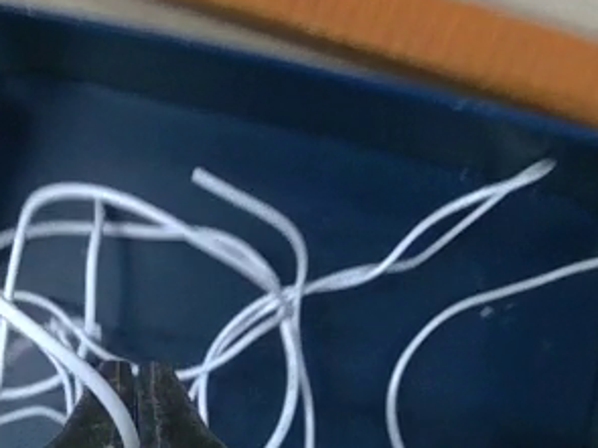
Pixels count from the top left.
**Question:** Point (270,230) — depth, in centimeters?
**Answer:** around 24.2 cm

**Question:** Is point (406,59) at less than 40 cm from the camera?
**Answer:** yes

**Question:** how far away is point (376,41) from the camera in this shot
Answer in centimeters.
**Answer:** around 22.8 cm

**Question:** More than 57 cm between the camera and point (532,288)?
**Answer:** no

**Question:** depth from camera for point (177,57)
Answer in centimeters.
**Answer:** around 20.4 cm

